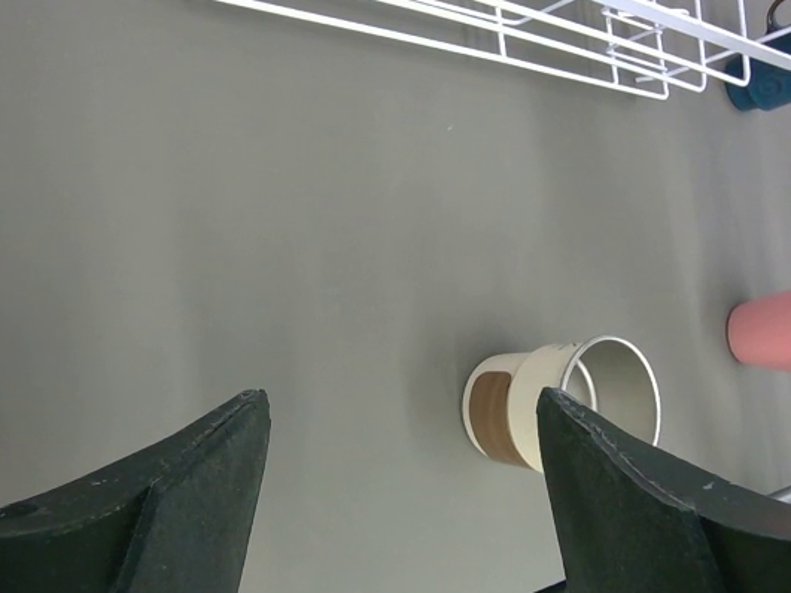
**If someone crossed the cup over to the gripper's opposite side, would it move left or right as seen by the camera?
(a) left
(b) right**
a

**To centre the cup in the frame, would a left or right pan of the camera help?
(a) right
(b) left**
a

